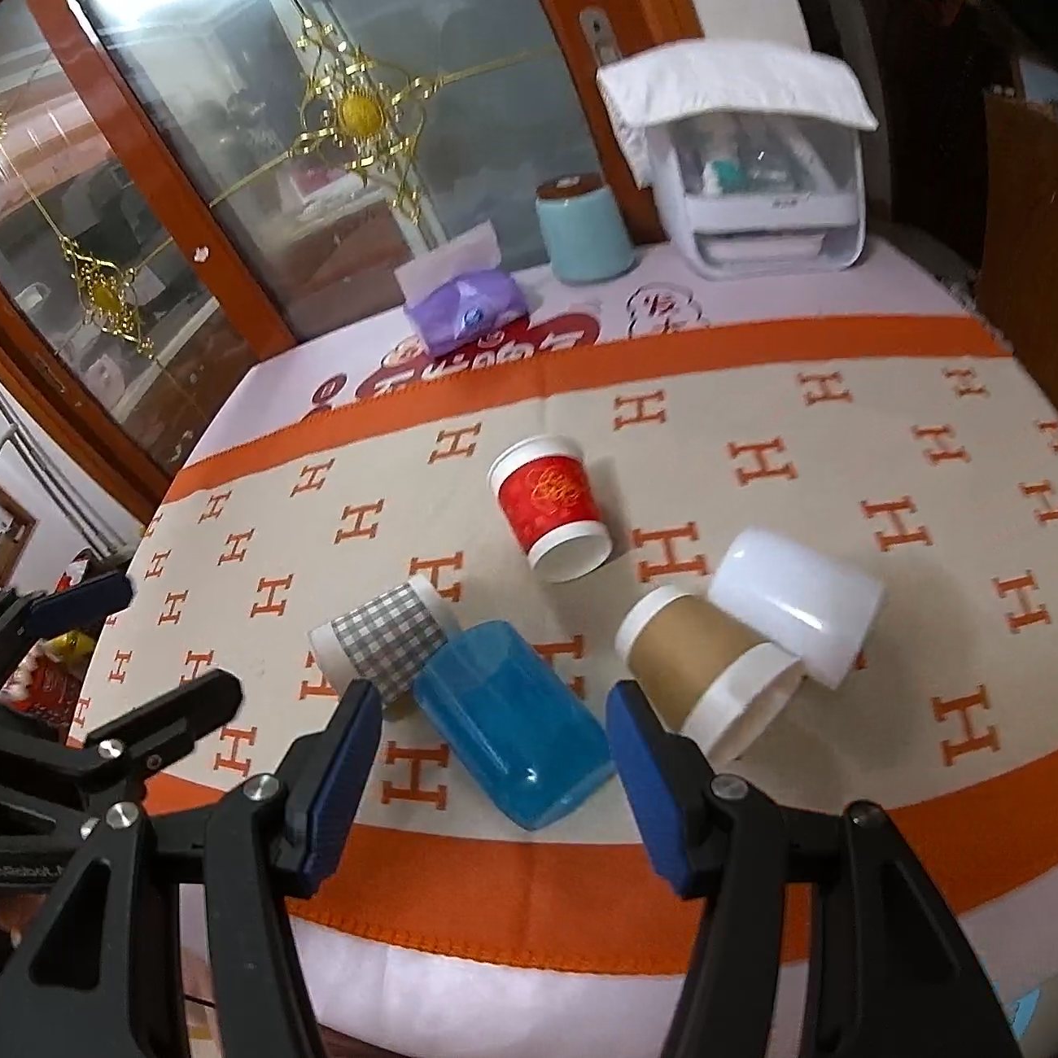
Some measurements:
### For the red paper cup at column 539, row 483, is its width over 7 centimetres?
no

### How long is the red paper cup at column 539, row 483, measured along its longest visible side?
Approximately 9.6 centimetres.

### Say the depth of the white cup at column 797, row 596.
It's 21.6 centimetres away.

### So how far away from us is the red paper cup at column 539, row 483 in this picture?
Roughly 30.8 centimetres.

